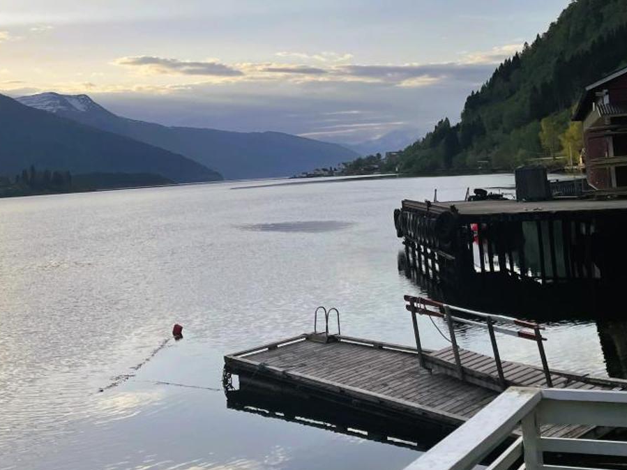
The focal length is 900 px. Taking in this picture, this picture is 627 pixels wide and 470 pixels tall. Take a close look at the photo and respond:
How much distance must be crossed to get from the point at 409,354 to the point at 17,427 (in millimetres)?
10553

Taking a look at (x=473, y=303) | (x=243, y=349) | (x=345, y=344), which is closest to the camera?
(x=345, y=344)

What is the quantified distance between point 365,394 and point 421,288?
2581 centimetres

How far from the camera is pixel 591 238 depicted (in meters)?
45.3

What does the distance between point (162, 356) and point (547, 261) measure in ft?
104

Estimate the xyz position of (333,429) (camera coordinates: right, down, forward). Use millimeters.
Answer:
(400, 4461, 21745)

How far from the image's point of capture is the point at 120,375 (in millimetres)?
29542

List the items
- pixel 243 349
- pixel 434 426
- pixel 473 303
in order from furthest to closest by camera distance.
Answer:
pixel 473 303
pixel 243 349
pixel 434 426

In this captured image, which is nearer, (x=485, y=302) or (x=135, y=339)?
(x=135, y=339)

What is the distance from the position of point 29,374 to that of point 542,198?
37.5 meters

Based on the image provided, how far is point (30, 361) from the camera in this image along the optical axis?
106 ft

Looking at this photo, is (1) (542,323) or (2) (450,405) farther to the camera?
(1) (542,323)

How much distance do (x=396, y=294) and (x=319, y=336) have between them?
55.1 ft

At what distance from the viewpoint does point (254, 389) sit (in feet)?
83.6

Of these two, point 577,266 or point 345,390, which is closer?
point 345,390

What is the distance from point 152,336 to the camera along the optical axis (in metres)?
36.3

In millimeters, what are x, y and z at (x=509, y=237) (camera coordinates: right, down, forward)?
(11232, 22, 53802)

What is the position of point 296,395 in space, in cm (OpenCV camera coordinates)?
(-48, 412, 2415)

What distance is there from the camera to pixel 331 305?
4253 centimetres

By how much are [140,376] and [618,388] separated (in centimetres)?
1492

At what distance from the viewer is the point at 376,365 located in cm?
2441

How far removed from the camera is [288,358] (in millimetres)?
26349

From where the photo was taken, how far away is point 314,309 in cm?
4114
